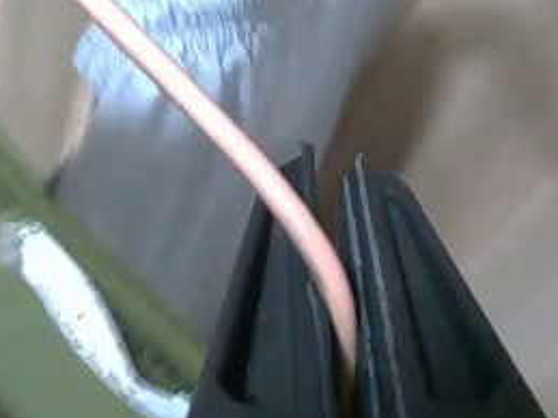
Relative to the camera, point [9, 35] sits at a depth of 91 centimetres.
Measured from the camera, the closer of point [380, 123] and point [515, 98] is point [515, 98].
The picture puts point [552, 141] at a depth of 53 centimetres.
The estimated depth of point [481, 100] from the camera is 55 centimetres.
